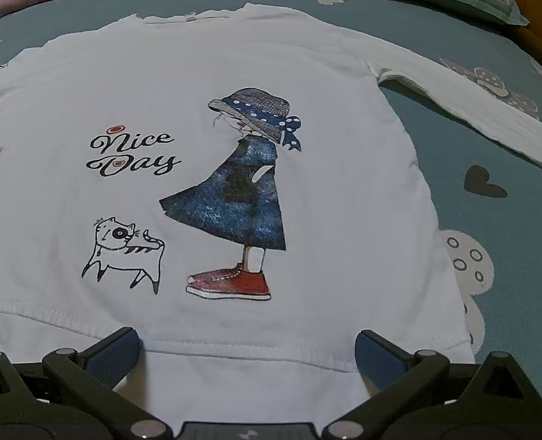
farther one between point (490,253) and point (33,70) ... point (33,70)
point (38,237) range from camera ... 173 millimetres
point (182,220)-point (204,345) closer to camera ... point (204,345)
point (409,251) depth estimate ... 181 millimetres
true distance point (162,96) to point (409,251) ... 234 millimetres
